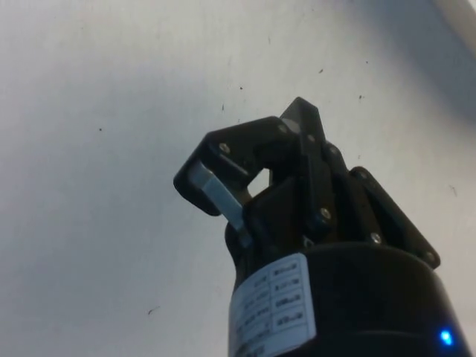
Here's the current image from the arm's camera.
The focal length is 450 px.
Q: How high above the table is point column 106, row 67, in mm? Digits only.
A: 0
